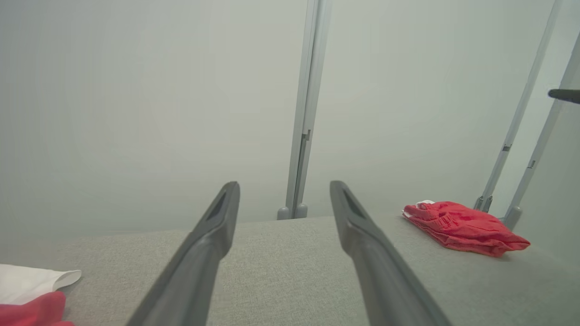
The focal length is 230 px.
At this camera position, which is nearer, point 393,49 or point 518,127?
point 393,49

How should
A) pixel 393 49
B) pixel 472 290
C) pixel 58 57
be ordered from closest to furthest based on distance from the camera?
pixel 472 290 → pixel 58 57 → pixel 393 49

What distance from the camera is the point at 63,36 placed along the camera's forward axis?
44.9 cm

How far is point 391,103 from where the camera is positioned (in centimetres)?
77.9

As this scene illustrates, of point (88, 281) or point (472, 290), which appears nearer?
point (88, 281)

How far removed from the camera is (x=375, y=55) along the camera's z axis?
27.79 inches

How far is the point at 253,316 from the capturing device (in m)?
0.253

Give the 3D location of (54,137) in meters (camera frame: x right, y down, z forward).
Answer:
(-0.537, -0.057, 0.503)

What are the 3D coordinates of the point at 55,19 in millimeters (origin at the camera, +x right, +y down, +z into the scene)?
(-482, -294, 434)

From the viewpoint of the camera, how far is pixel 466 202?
42.03 inches

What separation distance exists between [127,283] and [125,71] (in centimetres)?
45.7

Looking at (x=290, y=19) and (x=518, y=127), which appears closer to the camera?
(x=290, y=19)

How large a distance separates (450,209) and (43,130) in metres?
0.931

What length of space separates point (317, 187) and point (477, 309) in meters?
0.551

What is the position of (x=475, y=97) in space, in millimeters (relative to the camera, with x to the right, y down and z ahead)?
(715, -252, 871)

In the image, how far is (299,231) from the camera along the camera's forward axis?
0.434 meters

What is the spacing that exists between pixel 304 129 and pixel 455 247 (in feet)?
1.548

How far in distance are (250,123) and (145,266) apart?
0.427 metres

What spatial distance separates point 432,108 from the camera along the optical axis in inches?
32.74

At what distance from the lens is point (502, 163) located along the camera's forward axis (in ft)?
3.382

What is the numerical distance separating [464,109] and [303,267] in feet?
3.011

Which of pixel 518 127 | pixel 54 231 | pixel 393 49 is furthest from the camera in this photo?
pixel 518 127

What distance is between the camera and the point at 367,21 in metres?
0.662
